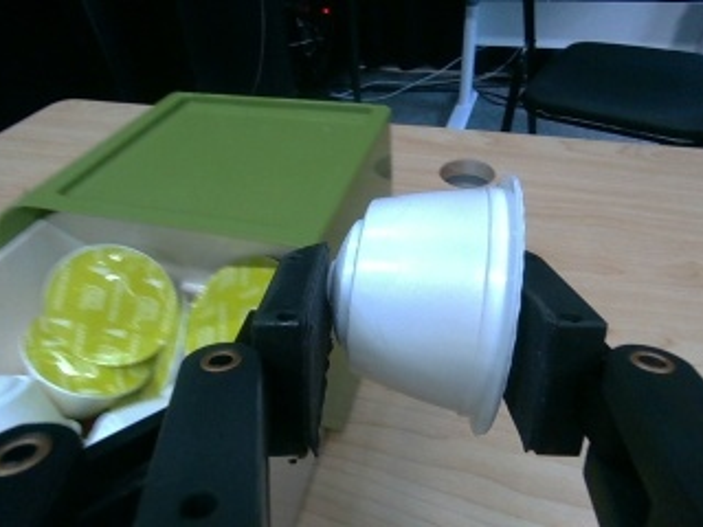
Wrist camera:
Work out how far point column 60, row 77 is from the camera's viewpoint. 50.0 inches
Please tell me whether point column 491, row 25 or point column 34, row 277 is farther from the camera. Point column 491, row 25
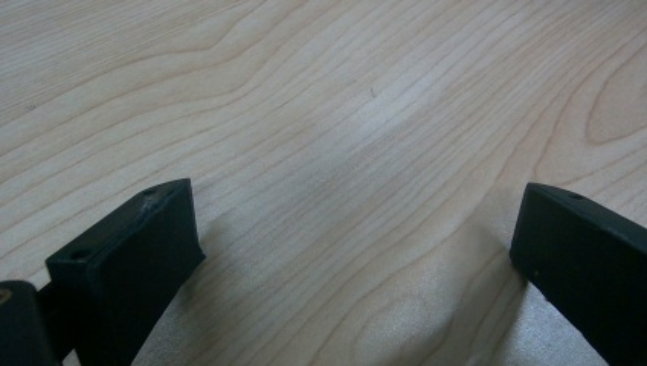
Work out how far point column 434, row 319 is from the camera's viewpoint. 3.5 inches
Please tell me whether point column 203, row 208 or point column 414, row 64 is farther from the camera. Point column 414, row 64
